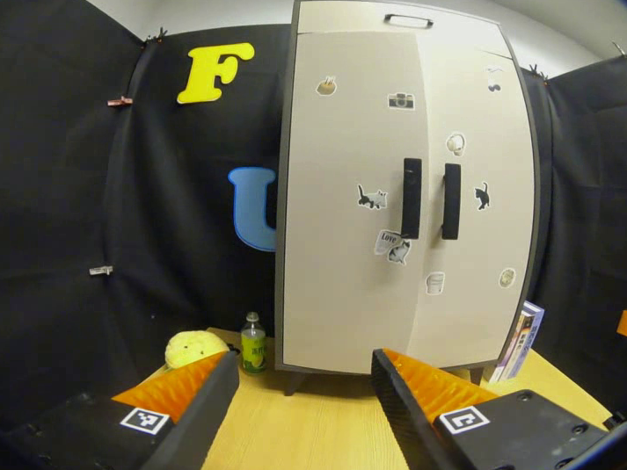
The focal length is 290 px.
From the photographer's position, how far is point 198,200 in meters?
0.876

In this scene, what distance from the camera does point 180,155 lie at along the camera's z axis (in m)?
0.871

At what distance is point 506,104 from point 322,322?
0.590 metres

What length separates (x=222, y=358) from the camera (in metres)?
0.133

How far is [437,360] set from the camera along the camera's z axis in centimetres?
46.6

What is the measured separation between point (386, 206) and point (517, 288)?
32.5 cm

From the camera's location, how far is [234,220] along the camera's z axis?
861mm

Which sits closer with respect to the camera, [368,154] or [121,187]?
[368,154]

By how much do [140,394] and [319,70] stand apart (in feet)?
1.808

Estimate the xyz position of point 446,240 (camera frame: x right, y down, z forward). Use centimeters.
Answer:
(22.2, 1.2, 43.3)

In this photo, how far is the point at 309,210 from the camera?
1.512ft

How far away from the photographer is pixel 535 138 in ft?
1.254

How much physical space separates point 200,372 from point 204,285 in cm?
85.2

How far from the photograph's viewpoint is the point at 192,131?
859mm

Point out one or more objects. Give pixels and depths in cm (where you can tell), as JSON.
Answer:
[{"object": "small green bottle", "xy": [253, 343], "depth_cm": 63.1}, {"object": "yellow plush toy", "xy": [193, 347], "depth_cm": 60.2}, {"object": "pale shoe cabinet", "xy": [406, 193], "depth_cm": 41.1}, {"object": "light wooden table", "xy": [305, 448]}]

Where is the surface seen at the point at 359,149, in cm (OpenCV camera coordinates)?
(7.6, -15.8, 43.7)

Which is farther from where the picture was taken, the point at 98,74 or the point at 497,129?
the point at 98,74

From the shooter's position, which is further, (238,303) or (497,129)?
(238,303)
